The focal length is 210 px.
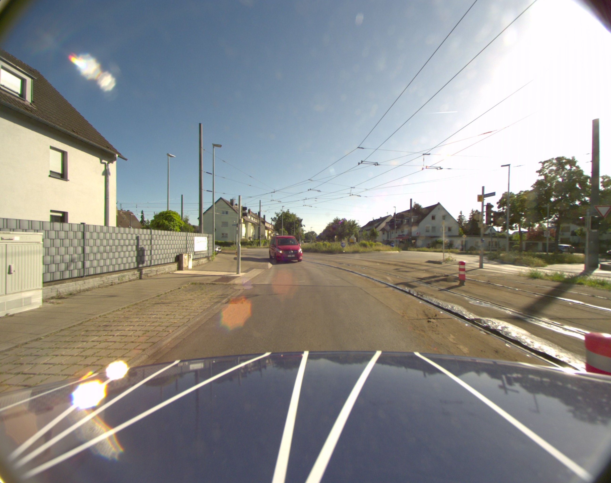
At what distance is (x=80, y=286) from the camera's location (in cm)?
575

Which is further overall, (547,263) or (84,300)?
(547,263)

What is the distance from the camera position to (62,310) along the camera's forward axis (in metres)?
4.82

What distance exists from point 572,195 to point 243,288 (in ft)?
140

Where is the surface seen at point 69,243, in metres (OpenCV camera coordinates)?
(-6.09, -0.01, 5.51)

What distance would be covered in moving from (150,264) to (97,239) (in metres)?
2.42

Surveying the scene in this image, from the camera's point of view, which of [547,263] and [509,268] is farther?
[547,263]

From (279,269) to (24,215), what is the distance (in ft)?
36.6

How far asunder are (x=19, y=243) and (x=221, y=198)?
51.8 metres

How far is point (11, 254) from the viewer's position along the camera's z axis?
407cm

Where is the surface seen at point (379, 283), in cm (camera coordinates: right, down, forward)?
(280, 151, 822)

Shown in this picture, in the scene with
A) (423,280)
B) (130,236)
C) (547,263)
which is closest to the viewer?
(130,236)

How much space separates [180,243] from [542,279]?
51.7 feet

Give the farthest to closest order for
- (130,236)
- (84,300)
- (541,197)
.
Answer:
1. (541,197)
2. (130,236)
3. (84,300)

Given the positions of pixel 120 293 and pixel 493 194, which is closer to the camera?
pixel 120 293

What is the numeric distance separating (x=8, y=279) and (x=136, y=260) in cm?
372

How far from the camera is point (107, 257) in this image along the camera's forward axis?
6572 millimetres

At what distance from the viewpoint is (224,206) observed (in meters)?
52.7

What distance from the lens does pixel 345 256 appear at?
20.8 metres

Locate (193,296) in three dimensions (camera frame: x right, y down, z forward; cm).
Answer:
(-348, 160, 660)

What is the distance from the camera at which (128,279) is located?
287 inches

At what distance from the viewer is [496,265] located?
47.6ft

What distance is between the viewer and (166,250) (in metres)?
9.36
